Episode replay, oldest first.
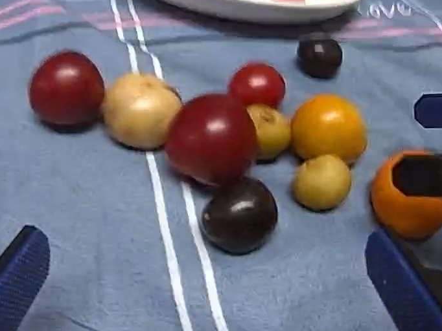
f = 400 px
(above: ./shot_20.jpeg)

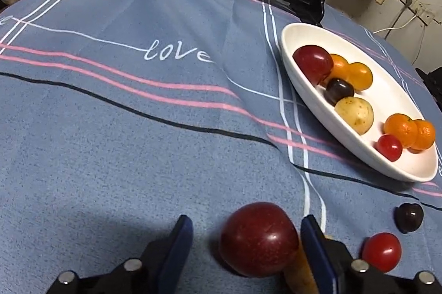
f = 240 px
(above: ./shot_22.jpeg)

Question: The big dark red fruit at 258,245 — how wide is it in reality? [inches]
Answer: 1.5 inches

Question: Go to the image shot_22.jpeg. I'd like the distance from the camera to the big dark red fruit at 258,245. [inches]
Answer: 4.0 inches

